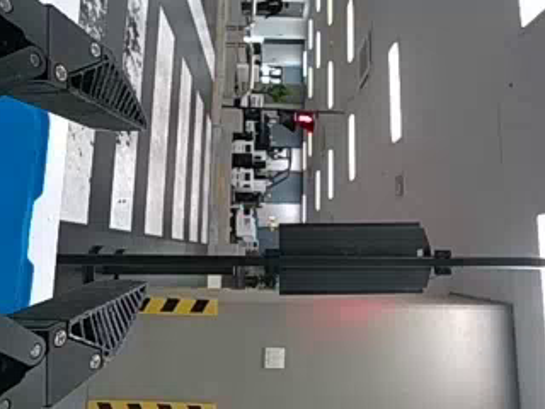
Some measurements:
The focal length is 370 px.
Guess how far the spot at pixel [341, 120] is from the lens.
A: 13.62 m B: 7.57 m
B
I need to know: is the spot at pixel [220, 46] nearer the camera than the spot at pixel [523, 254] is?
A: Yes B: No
B
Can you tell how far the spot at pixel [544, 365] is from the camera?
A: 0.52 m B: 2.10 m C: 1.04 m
B
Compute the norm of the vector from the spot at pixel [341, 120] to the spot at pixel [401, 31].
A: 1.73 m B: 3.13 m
B
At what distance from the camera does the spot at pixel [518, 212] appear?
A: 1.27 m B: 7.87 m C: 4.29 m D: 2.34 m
D
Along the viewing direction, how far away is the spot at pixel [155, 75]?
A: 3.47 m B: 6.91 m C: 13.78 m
A
